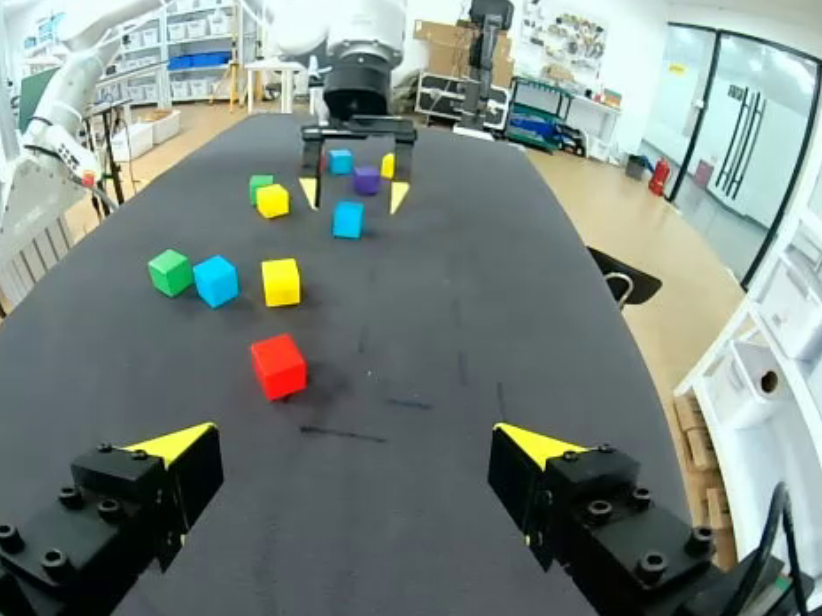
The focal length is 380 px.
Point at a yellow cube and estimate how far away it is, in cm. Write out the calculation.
Pixel: (280, 275)
Edges: (279, 261), (284, 305)
Apparent span = sqrt((284 - 279)^2 + (305 - 261)^2) = 44 px
Real span ≈ 3.9 cm
Depth = focal length * real span / apparent span = 380 * 3.9 / 44 = 33.7 cm
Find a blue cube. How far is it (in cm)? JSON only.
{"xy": [218, 284], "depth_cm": 30.9}
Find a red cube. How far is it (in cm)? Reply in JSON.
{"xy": [280, 365], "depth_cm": 24.4}
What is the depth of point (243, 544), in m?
0.175
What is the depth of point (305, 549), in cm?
17.9
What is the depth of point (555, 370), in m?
0.300
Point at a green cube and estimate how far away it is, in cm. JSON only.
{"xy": [170, 271], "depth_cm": 30.9}
